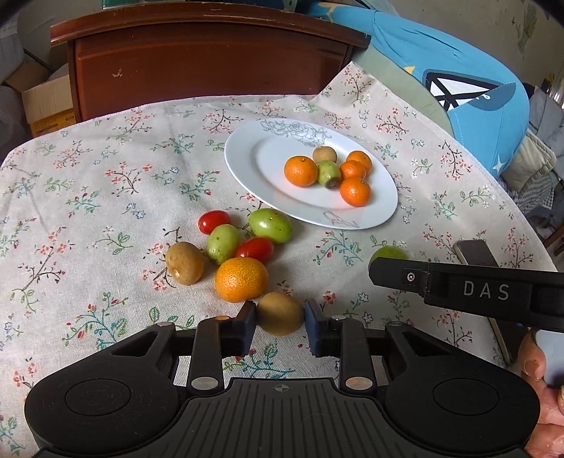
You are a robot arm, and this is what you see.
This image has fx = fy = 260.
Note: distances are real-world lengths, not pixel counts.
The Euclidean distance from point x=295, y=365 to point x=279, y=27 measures 15.9 inches.
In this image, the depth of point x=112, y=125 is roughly 10.7 inches.
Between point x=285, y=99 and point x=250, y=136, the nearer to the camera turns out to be point x=250, y=136.
